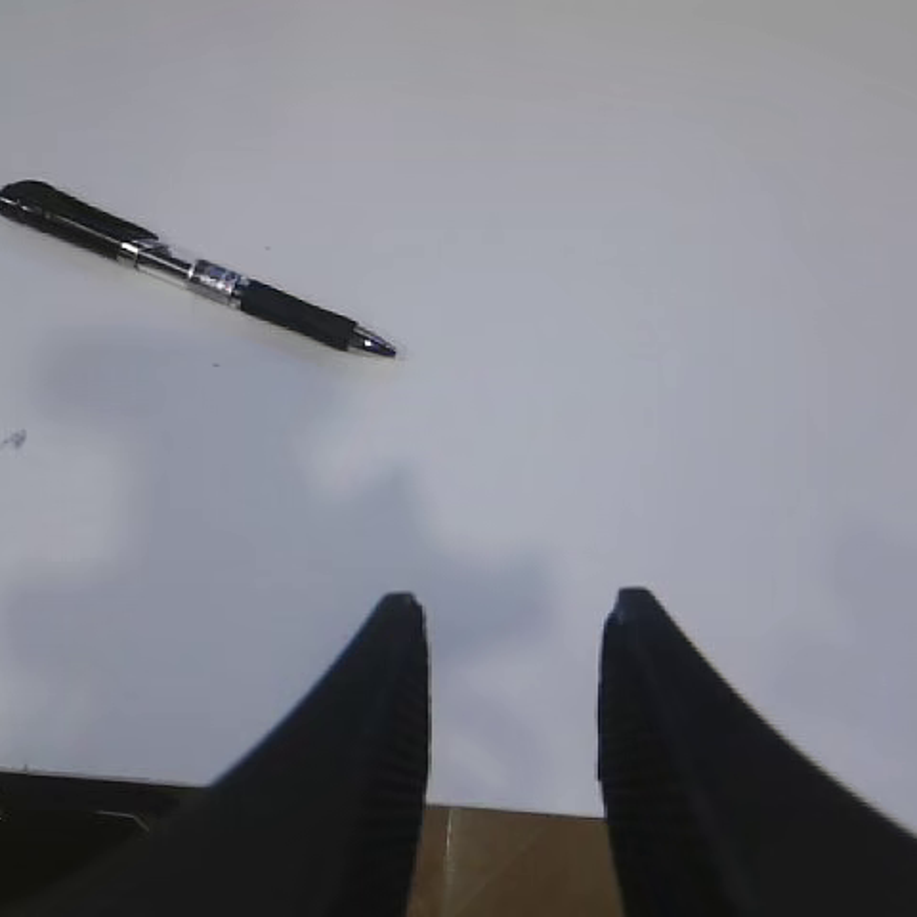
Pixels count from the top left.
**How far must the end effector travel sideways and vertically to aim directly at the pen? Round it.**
15 cm to the left / 1 cm up.

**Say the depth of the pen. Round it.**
31 cm.

